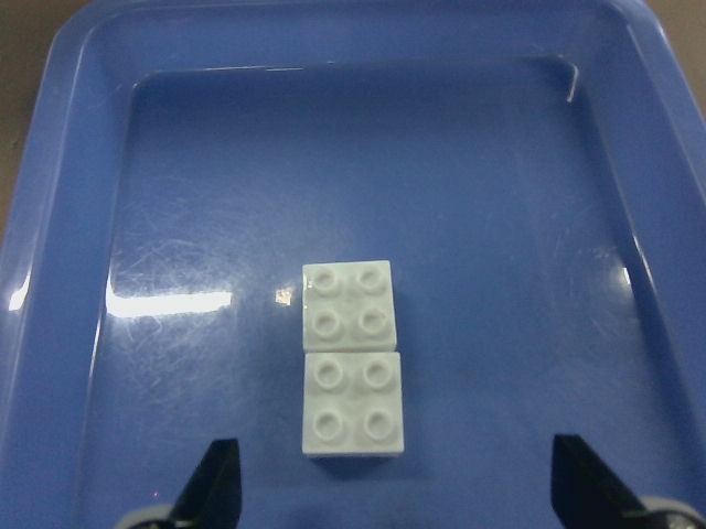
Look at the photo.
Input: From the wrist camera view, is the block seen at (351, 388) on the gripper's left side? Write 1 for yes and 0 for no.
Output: 1
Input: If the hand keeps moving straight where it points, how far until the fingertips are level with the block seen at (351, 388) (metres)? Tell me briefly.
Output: 0.01 m along the approach axis.
